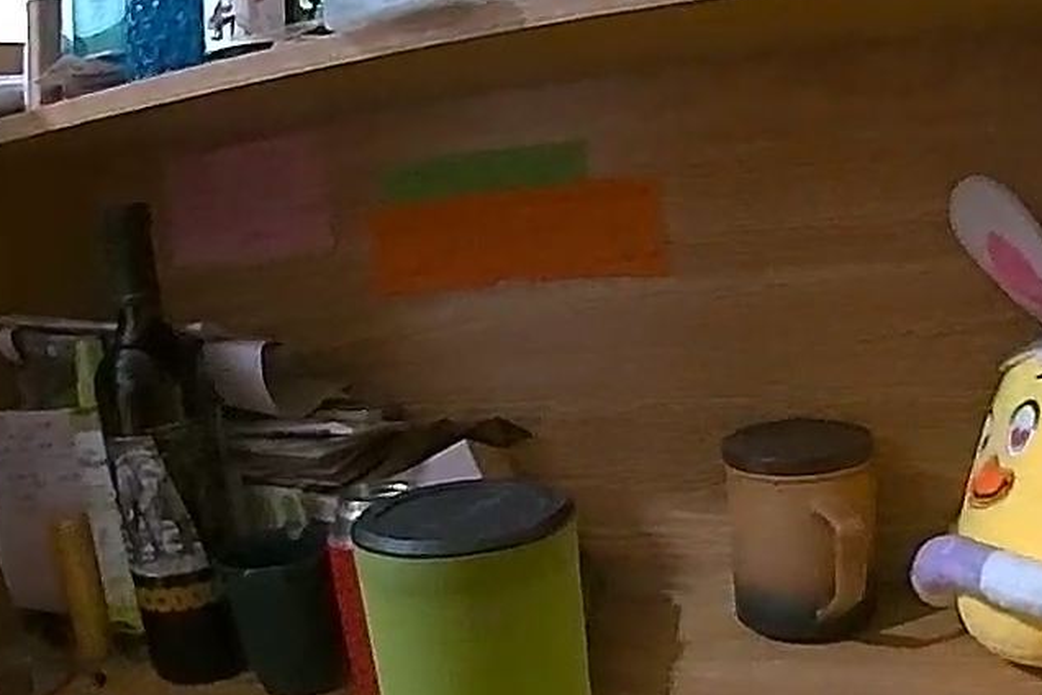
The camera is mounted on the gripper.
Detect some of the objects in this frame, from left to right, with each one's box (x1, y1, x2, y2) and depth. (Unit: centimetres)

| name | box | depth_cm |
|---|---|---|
| dark glass bottle | [97, 205, 242, 684] | 55.3 |
| orange paper | [369, 179, 668, 295] | 64.3 |
| brown mug | [723, 418, 875, 643] | 54.7 |

